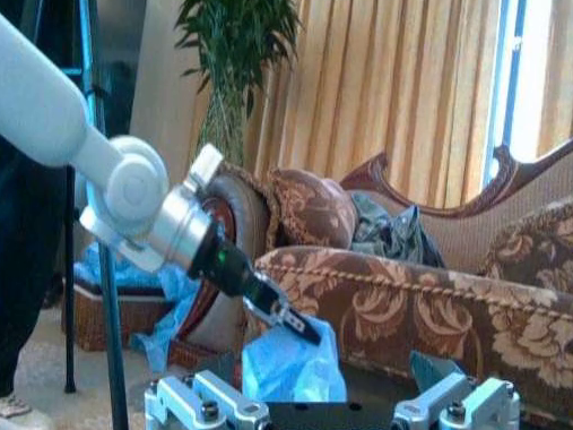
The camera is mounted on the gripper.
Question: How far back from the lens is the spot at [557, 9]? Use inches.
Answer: 86.9 inches

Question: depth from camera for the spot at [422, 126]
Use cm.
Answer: 239.4 centimeters

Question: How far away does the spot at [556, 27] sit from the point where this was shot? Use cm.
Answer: 219.8 centimeters

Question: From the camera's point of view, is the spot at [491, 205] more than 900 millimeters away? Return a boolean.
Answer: true

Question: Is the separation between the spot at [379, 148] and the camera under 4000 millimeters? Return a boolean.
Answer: true

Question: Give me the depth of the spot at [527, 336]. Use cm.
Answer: 76.5 centimeters

